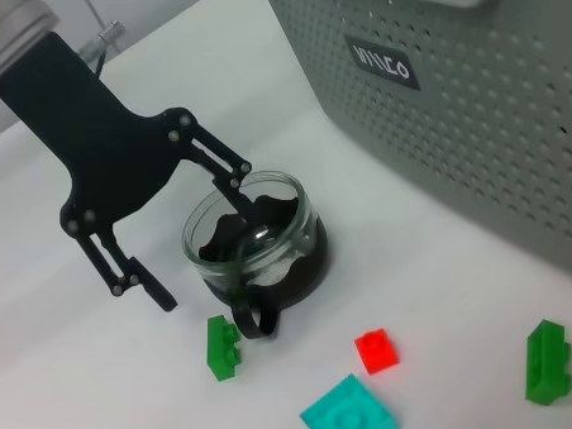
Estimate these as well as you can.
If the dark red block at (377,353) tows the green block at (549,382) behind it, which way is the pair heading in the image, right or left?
Left.
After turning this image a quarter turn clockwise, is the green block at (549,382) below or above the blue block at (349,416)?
Below.
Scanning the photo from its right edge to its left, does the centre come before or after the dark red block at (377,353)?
After.
